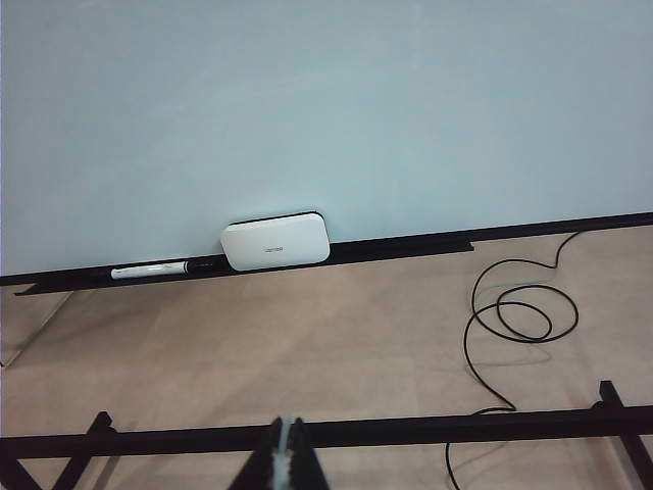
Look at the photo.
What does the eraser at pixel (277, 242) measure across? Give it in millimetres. My estimate is 60 millimetres.
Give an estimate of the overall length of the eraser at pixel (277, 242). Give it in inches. I make the eraser at pixel (277, 242) about 5.2 inches.
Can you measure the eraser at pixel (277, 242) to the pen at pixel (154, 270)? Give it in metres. About 0.181 metres.
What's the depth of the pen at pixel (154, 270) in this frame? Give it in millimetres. That's 607 millimetres.
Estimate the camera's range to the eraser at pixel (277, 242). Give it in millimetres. Roughly 547 millimetres from the viewpoint.
